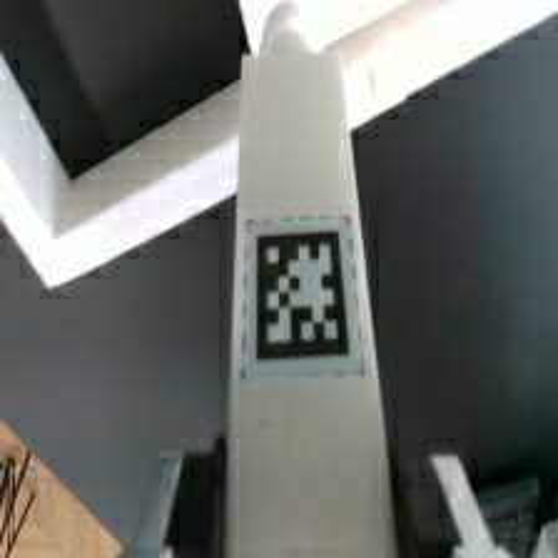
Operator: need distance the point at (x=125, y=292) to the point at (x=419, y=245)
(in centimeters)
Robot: Approx. 21.8 centimetres
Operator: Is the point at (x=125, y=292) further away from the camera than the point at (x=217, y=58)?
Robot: Yes
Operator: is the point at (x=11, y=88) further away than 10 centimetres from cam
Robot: Yes
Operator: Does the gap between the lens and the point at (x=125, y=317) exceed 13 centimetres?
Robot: Yes
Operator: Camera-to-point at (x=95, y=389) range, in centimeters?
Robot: Approx. 34.7 centimetres
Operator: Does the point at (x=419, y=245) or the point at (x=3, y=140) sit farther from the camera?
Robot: The point at (x=419, y=245)
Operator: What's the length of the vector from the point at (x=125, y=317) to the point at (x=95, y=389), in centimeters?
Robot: Approx. 6.8 centimetres
